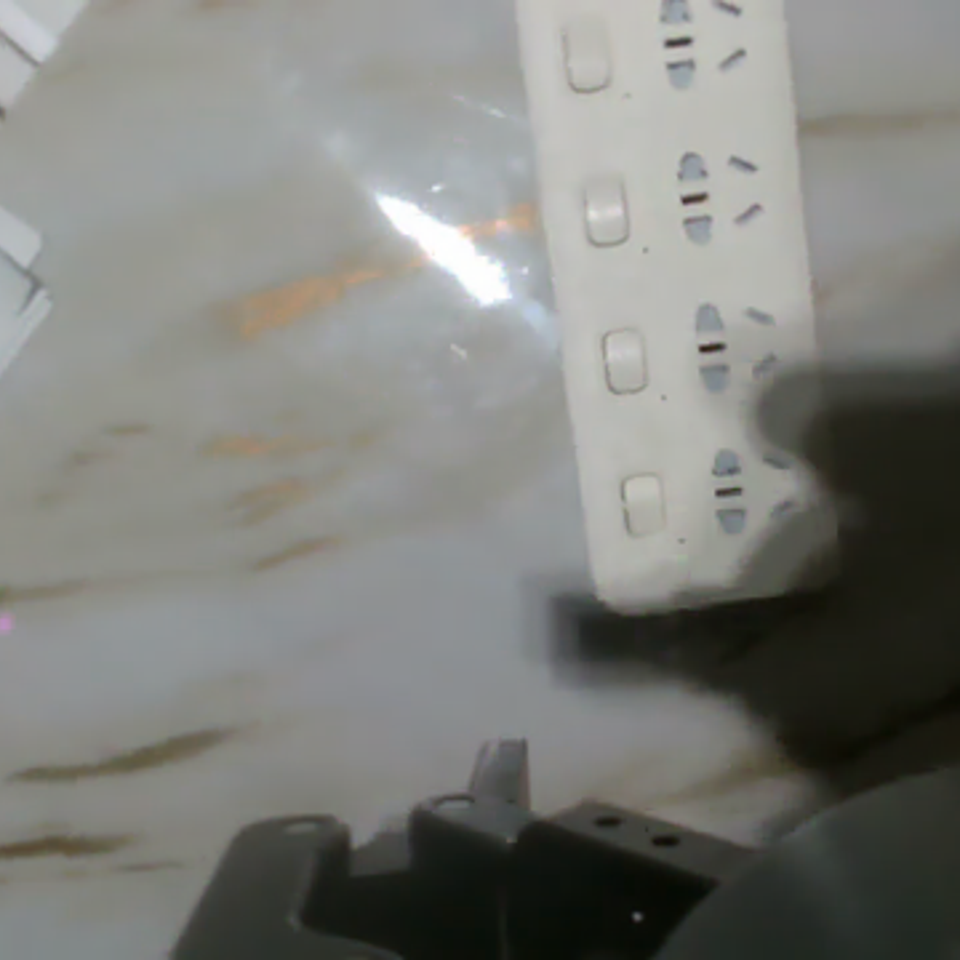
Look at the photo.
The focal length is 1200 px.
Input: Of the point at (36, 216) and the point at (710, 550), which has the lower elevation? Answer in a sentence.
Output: It's the point at (36, 216).
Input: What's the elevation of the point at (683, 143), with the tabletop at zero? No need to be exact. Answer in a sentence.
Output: It's 29 mm up.
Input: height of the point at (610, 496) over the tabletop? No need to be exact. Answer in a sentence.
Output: Its height is 27 mm.
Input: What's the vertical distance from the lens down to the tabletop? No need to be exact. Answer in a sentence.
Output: The camera is at 373 mm.
